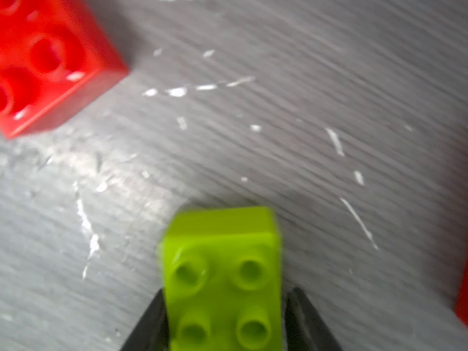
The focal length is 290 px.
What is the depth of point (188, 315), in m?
0.08
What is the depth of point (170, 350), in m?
0.07
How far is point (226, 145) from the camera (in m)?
0.09
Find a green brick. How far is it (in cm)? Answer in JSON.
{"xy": [223, 246], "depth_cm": 7.8}
